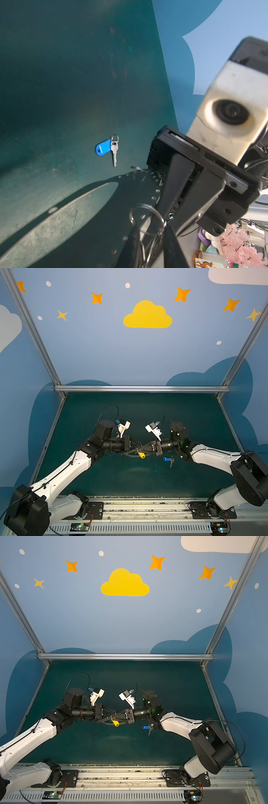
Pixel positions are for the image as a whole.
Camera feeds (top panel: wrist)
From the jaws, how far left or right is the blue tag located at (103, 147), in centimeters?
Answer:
left by 9.4
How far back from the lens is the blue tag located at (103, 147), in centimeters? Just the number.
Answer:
32.0
